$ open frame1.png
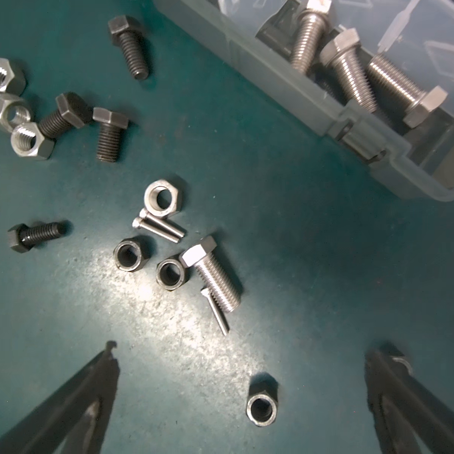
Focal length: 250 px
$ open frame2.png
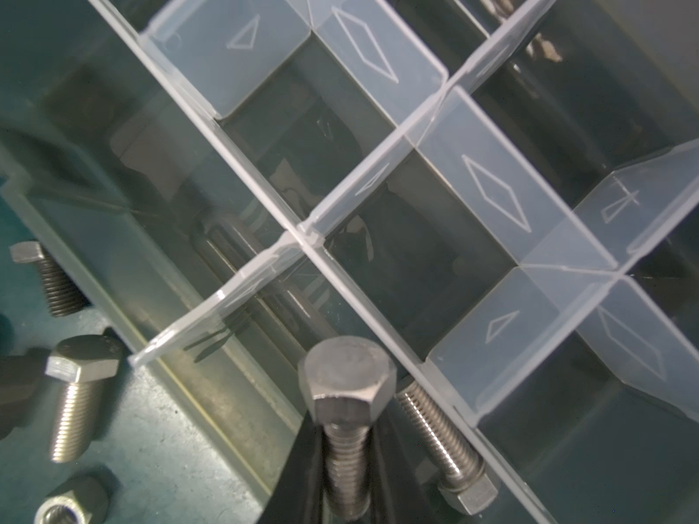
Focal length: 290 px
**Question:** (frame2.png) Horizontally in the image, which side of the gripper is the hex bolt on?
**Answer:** left

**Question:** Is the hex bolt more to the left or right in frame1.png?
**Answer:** right

